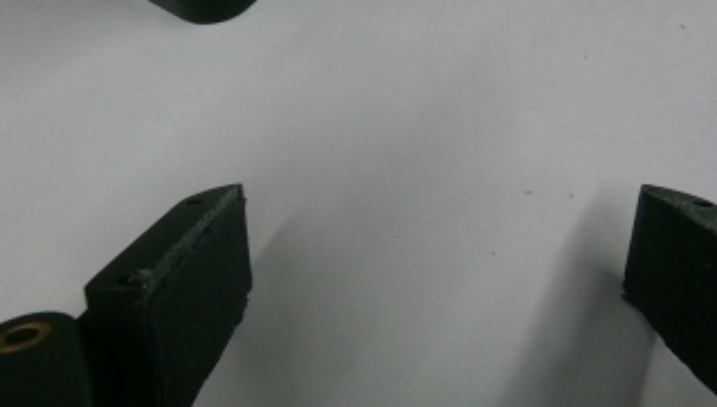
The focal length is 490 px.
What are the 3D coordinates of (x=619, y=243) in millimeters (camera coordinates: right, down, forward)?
(60, 9, 108)

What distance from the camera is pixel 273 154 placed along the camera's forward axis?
0.408 ft

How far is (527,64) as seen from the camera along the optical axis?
0.131 meters

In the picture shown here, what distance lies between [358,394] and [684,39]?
0.428 ft

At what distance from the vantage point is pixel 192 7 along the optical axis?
0.138 m

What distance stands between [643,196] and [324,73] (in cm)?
8.7

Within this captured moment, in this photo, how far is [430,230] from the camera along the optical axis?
0.113 metres

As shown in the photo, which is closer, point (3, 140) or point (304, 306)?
point (304, 306)

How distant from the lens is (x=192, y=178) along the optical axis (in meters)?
0.123

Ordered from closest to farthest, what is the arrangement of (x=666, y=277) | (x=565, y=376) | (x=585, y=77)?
(x=666, y=277), (x=565, y=376), (x=585, y=77)

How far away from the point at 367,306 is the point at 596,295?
50 mm

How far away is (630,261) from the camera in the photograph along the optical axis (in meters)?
0.095

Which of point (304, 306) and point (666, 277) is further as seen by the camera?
point (304, 306)

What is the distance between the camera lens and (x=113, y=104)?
0.439 ft

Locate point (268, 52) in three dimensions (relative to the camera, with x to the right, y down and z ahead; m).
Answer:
(-0.025, -0.043, 0.138)

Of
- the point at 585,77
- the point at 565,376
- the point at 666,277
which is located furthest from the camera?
the point at 585,77

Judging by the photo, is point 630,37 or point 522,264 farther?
point 630,37

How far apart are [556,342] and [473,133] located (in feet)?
0.176

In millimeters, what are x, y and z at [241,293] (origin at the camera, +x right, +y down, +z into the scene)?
(-23, 18, 99)

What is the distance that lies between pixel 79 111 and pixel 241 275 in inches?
3.06

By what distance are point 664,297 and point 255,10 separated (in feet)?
0.421

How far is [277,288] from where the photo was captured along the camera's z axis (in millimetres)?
110

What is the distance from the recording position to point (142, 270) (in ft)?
0.205
